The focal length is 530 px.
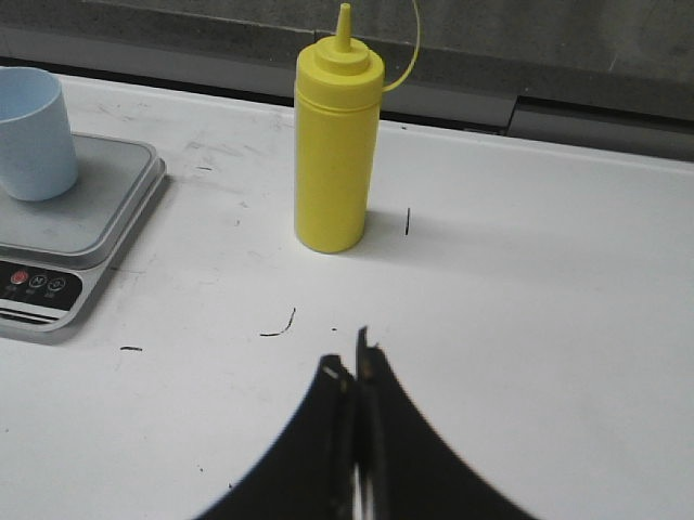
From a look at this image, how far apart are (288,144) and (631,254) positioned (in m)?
0.35

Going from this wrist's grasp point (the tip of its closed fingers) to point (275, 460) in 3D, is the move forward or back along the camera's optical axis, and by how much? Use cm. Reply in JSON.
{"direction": "back", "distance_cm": 4.3}

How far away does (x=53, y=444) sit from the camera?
336mm

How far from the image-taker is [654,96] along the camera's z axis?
539 mm

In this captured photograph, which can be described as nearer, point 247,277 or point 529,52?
point 247,277

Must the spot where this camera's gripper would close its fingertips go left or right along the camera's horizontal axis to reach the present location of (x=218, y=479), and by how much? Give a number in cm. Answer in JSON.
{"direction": "left", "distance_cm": 8.0}

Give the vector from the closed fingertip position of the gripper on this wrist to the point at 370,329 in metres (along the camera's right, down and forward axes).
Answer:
(0.018, 0.032, 0.296)

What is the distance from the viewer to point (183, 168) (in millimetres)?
528

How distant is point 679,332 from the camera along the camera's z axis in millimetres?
432

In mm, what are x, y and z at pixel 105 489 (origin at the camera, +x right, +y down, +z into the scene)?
(-141, 144, 320)

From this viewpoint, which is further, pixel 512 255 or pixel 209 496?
pixel 512 255

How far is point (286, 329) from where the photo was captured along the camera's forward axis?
407 millimetres

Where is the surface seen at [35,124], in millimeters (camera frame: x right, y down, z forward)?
(-221, -89, 387)

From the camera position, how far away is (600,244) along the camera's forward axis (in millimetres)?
496

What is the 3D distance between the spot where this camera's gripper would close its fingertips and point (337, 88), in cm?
26.6

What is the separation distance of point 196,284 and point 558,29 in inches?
18.61

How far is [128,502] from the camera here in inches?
12.45

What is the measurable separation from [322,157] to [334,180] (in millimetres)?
23

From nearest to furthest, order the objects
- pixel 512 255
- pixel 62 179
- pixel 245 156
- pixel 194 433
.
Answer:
pixel 194 433 → pixel 62 179 → pixel 512 255 → pixel 245 156

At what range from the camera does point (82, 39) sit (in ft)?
1.95

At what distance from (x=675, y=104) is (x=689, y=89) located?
19 mm

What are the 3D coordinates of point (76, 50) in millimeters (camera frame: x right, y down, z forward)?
(-300, -222, 606)

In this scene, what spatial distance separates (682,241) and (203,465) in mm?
464

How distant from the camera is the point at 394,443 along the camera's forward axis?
0.08 metres

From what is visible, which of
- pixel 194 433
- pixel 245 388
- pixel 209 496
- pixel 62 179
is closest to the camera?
pixel 209 496

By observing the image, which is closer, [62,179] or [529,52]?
[62,179]

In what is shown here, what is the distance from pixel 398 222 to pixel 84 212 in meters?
0.27
